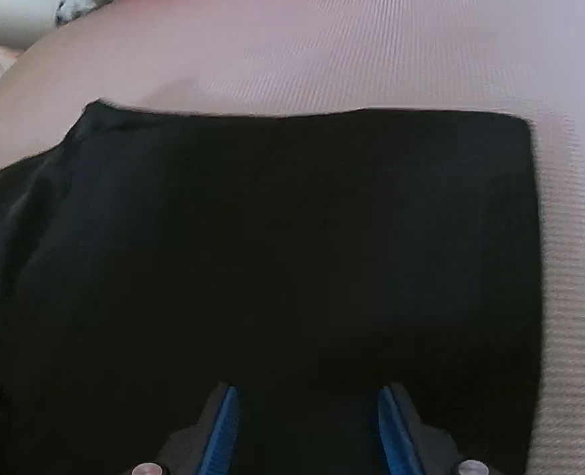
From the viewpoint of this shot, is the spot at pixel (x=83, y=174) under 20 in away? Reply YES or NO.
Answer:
YES
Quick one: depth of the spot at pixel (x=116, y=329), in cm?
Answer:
Roughly 16.7 cm.
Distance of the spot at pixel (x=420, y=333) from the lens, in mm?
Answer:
It's 128 mm away.
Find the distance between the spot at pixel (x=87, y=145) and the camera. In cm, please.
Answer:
Approximately 23.8 cm.
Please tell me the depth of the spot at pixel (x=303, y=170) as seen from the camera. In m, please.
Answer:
Maybe 0.181 m.
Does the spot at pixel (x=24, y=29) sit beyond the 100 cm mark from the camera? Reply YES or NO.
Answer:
NO
